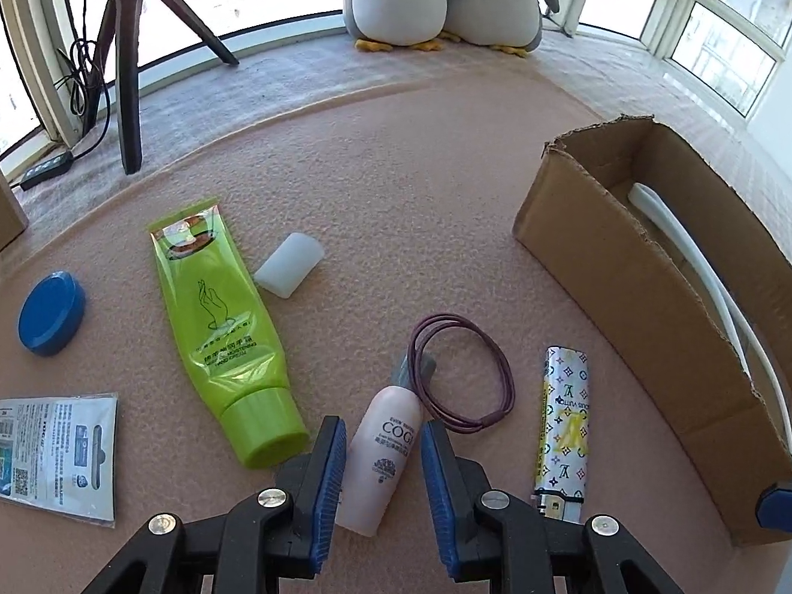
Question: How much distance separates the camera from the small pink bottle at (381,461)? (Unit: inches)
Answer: approximately 4.6in

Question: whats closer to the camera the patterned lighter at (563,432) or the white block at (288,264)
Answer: the patterned lighter

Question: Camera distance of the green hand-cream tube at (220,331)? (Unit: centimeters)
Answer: approximately 14.2cm

